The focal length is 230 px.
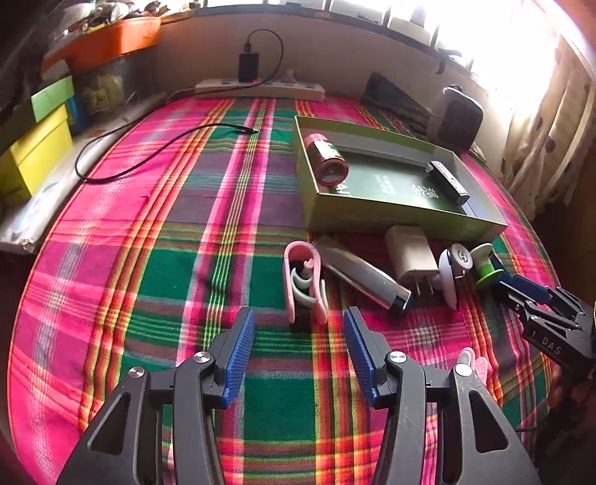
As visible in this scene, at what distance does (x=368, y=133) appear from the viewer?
0.800 ft

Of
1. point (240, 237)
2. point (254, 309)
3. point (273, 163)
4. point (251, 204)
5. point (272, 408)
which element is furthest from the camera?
point (273, 163)

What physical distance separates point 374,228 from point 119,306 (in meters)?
0.191

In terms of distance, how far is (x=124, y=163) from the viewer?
0.198 meters

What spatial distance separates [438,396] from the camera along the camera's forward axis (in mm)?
61

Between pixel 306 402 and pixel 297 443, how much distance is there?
25 millimetres

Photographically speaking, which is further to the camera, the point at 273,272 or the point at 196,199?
the point at 196,199

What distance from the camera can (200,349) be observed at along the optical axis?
4.38 inches

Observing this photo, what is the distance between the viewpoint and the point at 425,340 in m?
0.132

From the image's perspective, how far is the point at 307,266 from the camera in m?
0.135

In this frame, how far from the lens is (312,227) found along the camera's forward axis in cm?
16.4

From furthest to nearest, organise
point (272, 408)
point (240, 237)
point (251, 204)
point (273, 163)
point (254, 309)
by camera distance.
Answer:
point (273, 163), point (251, 204), point (240, 237), point (254, 309), point (272, 408)

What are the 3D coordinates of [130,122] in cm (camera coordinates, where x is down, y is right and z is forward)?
(-23.7, -30.3, 28.3)

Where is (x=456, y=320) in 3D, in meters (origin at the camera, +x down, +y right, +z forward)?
(0.052, 0.125, 0.143)

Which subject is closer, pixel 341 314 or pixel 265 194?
pixel 341 314

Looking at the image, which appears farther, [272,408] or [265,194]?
[265,194]

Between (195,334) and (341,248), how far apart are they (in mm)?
108

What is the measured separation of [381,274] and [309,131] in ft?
0.604

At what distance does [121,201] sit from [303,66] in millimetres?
482

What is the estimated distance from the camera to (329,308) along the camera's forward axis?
13.8cm

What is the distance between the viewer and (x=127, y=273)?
128 millimetres

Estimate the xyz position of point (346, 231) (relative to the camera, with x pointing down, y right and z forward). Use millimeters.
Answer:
(-17, 37, 168)

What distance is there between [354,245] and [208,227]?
11.1 cm
